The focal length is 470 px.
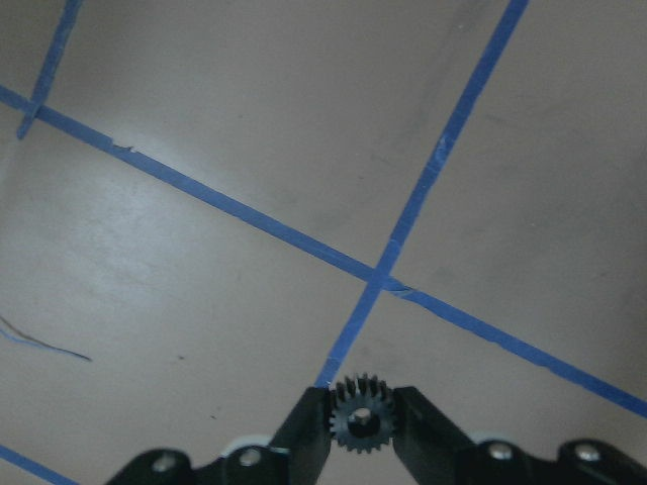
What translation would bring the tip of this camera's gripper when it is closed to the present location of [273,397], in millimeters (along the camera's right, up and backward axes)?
(-47, -48, -161)

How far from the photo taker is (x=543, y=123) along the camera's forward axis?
284mm

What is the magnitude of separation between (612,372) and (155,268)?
1.008 ft

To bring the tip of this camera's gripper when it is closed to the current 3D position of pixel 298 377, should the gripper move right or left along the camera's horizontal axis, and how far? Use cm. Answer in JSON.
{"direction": "left", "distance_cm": 3.0}

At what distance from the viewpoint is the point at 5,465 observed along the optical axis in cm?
34.4

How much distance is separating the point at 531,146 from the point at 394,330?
14.4 cm

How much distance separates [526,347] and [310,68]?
224 mm

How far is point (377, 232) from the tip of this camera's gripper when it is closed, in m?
0.16

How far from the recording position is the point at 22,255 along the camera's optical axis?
31.9cm

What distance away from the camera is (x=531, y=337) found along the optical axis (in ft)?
1.00

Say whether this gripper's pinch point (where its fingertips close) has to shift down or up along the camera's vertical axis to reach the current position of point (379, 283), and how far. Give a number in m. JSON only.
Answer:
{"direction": "up", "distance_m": 0.031}

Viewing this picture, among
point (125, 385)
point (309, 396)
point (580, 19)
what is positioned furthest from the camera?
point (125, 385)

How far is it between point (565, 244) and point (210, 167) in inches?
9.02

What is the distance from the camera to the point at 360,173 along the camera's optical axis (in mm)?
296

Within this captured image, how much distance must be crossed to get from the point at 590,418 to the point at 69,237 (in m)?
0.37

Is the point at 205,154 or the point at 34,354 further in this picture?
the point at 34,354

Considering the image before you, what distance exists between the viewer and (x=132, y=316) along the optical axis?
12.59 inches

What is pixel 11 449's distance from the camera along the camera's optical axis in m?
0.34

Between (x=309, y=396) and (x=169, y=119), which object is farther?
(x=169, y=119)

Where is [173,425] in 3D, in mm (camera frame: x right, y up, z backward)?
(-107, -129, -330)

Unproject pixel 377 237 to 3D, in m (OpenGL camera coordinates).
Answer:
(0.033, 0.003, -0.301)

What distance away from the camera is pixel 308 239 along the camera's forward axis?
304 mm

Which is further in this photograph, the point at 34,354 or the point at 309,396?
the point at 34,354

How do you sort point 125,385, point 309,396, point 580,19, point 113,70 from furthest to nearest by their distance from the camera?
point 125,385, point 113,70, point 580,19, point 309,396

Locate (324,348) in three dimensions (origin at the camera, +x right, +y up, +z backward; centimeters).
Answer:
(-0.1, -7.1, -31.4)

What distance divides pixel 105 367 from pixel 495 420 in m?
0.27

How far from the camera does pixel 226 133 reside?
0.977 ft
